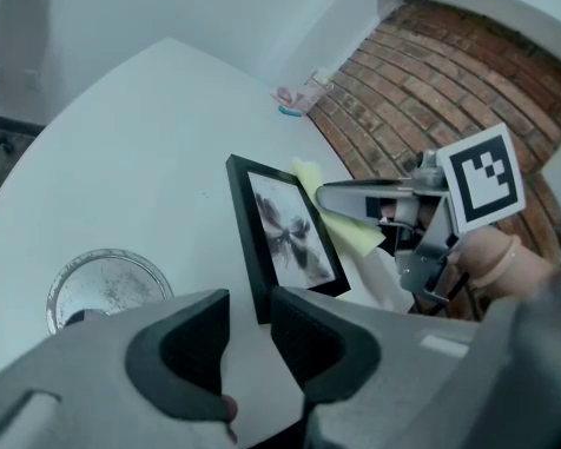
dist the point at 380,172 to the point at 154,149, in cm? 52.8 cm.
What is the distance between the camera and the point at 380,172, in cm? 46.8 cm.
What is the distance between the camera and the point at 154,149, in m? 0.119 m.
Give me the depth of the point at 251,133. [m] 0.248 m.
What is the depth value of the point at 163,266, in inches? 3.5 in.
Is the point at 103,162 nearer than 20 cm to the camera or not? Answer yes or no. Yes.
